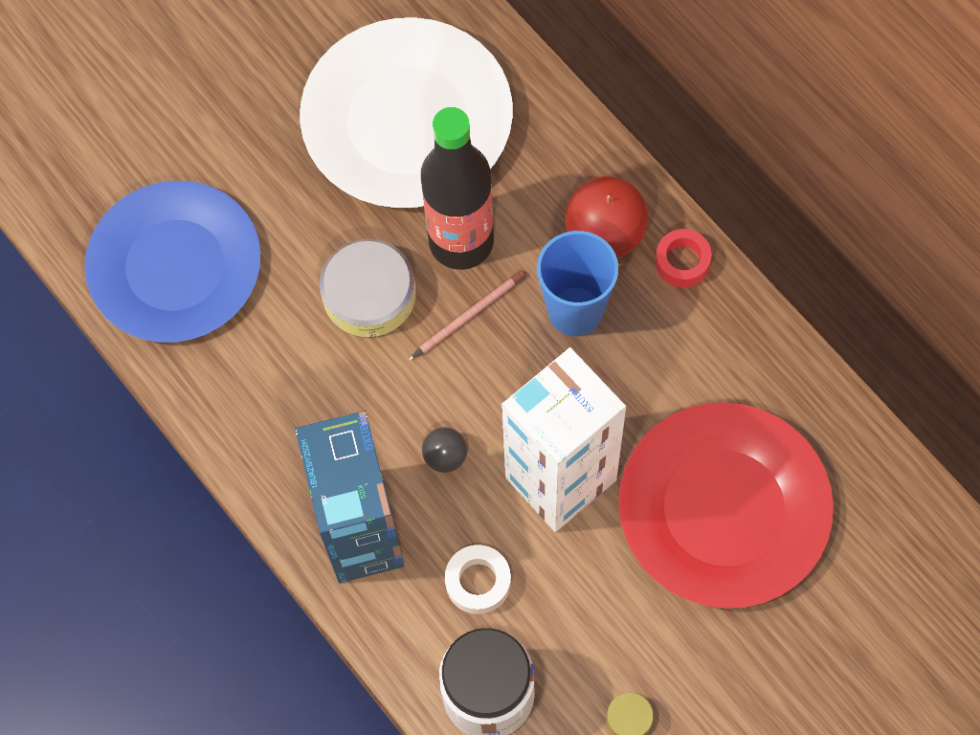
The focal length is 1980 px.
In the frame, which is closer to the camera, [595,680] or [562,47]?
[595,680]

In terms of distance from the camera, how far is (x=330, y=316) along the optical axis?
1.783m

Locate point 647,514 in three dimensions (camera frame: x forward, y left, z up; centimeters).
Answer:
(171.8, -13.6, -12.7)

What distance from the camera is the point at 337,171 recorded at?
6.005ft

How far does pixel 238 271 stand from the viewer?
180.5 cm

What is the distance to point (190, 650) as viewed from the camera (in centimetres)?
238.1

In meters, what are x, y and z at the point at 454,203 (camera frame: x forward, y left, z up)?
(1.681, 0.030, 0.139)

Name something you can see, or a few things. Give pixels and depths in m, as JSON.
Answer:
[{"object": "plate", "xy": [172, 261], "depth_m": 1.817}, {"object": "cylinder", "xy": [630, 715], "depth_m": 1.646}]

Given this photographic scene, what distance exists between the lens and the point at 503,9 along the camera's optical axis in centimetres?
190.6

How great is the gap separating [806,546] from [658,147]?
2.299 ft

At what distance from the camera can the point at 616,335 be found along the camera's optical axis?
178.7 centimetres

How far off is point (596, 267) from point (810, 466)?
0.837 ft

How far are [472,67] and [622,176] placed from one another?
0.177 metres

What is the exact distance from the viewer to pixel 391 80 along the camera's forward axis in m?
1.877

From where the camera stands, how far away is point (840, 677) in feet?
5.497

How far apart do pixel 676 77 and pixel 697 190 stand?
0.197 meters

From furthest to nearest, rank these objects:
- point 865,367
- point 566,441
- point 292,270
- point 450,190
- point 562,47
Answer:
point 562,47 → point 865,367 → point 292,270 → point 450,190 → point 566,441

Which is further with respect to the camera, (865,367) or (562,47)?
(562,47)
